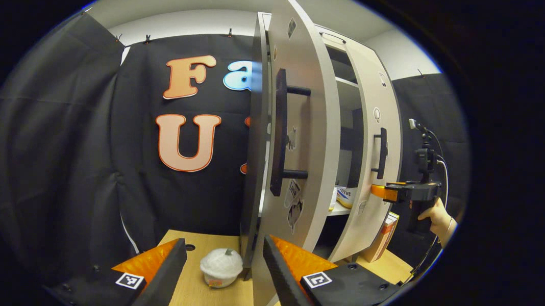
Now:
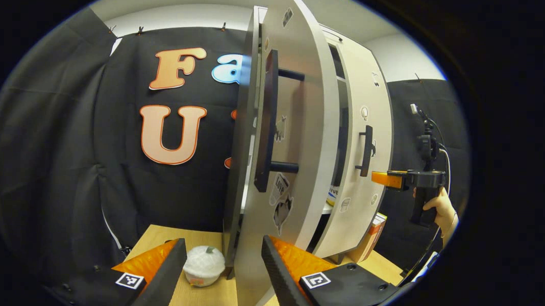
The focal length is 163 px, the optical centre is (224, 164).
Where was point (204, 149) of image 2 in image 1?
[220, 156]
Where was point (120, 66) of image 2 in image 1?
[132, 75]
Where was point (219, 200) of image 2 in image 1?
[236, 205]
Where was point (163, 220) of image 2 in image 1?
[182, 225]
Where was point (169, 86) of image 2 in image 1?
[182, 95]
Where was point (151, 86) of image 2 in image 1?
[165, 95]
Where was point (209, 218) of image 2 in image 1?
[227, 222]
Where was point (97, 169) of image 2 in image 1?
[116, 177]
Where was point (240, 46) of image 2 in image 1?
[248, 52]
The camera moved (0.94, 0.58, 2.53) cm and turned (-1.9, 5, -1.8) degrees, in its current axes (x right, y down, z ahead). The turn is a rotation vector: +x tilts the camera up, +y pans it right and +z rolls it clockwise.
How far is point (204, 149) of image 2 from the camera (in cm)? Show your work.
Same point in image 1: (220, 156)
Lens distortion: small
Corrected for the turn = (220, 156) rotated by (1.9, -5, 1.8) degrees = (206, 150)
Shift in x = 206 - 204 = 2 px, too small to triangulate
Estimated depth: about 73.6 cm
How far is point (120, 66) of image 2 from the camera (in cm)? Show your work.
Same point in image 1: (132, 75)
Lens distortion: too large to triangulate
Estimated depth: about 59.6 cm
